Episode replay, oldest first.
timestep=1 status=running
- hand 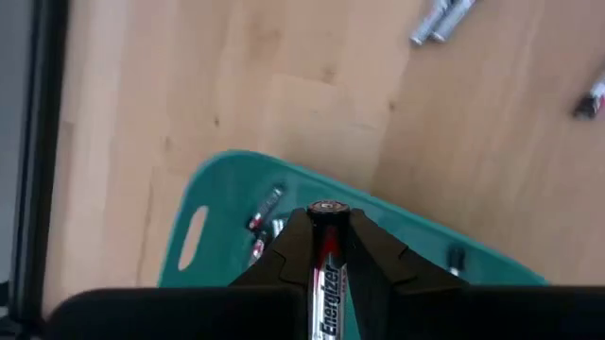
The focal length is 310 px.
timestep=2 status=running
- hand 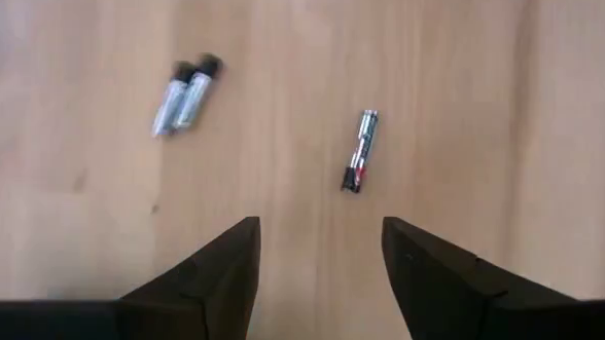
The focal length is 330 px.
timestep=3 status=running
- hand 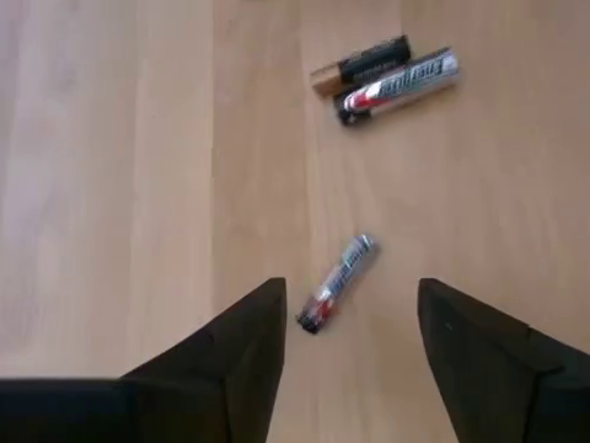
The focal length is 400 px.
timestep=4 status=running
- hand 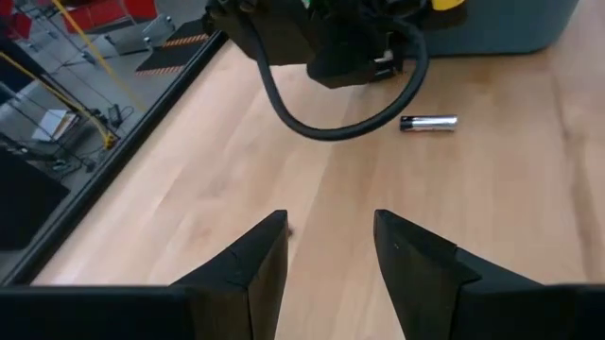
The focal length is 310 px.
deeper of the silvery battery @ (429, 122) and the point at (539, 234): the silvery battery @ (429, 122)
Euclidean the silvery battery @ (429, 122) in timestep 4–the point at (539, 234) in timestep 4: 12.3 cm
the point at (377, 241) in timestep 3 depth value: 15.3 cm
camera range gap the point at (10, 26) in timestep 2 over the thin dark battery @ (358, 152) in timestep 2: 3.3 cm
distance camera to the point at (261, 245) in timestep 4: 7.7 cm
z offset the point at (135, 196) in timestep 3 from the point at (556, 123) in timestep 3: 6.8 cm
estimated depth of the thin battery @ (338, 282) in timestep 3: 15.5 cm
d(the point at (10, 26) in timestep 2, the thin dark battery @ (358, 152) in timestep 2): 23.1 cm
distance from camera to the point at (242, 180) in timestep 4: 32.6 cm
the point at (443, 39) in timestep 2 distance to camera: 17.8 cm
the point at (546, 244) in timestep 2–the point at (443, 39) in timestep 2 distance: 11.8 cm
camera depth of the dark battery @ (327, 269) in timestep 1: 9.7 cm
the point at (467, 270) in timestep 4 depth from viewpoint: 6.5 cm
